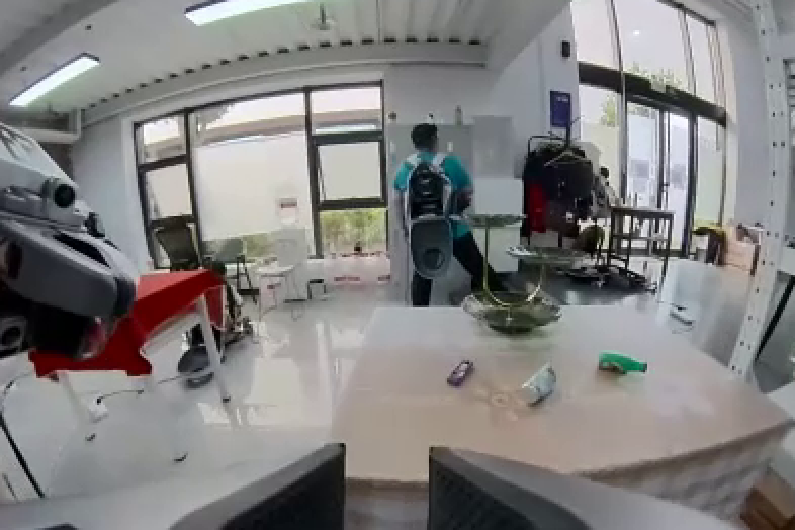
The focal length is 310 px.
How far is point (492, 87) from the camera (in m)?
3.067
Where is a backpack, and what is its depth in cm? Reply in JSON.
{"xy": [429, 189], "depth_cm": 221.1}
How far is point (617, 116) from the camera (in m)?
3.317
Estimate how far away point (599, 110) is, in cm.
331.4
